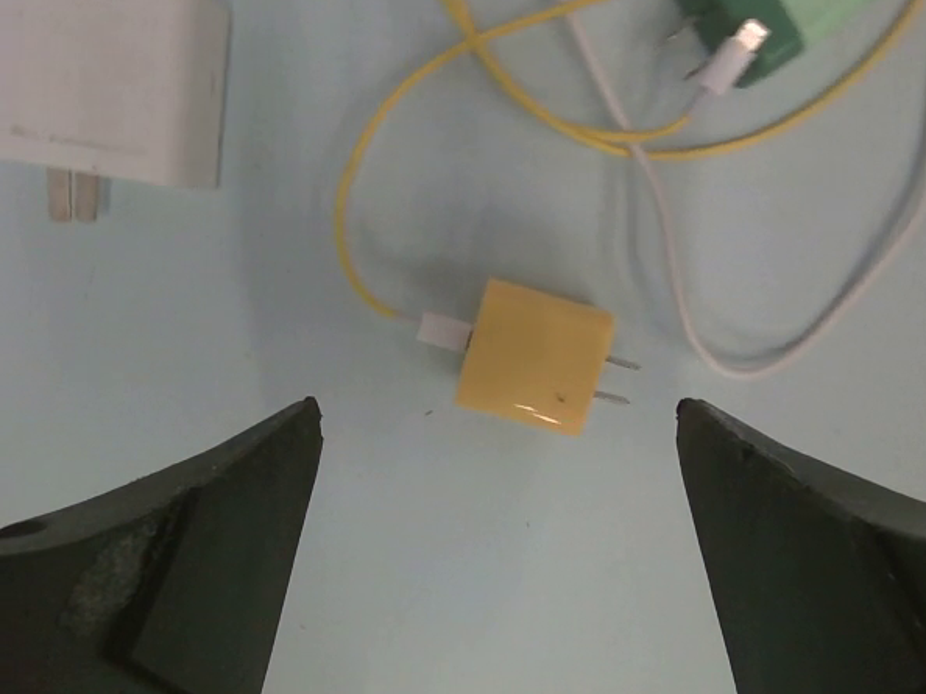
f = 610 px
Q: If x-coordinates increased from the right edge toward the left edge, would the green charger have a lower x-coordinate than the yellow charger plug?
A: yes
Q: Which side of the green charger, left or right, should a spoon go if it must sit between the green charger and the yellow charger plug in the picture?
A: left
